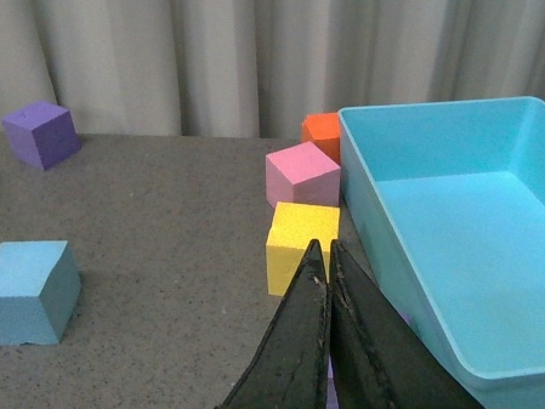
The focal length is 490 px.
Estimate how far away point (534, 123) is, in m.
0.547
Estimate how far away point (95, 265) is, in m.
0.467
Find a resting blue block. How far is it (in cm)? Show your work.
Position in the image: (24, 295)
Edge pixels: (24, 242), (24, 342)
Span in the image = 342 - 242 = 100 px
Actual span: about 8.0 cm
Depth = focal length * actual span / span in the image = 490 * 8.0 / 100 = 39.2 cm
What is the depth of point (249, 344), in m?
0.390
